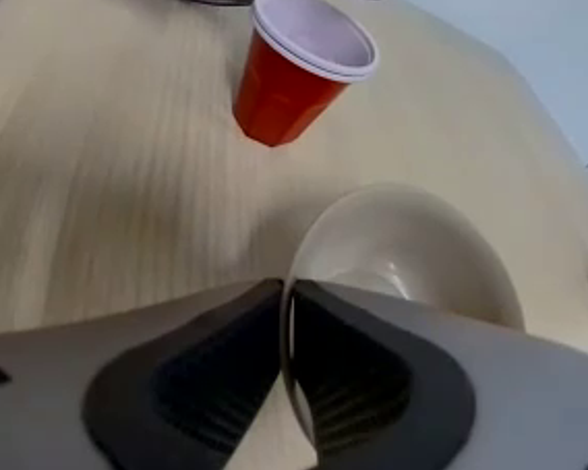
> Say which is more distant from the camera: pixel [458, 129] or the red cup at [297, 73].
pixel [458, 129]
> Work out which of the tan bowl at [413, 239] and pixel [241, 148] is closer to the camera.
the tan bowl at [413, 239]
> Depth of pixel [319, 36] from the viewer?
16.5 cm
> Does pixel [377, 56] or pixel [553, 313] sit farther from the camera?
pixel [553, 313]
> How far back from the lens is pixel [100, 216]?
13.9 cm
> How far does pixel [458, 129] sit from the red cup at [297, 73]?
27.2 cm
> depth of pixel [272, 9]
13.9 cm
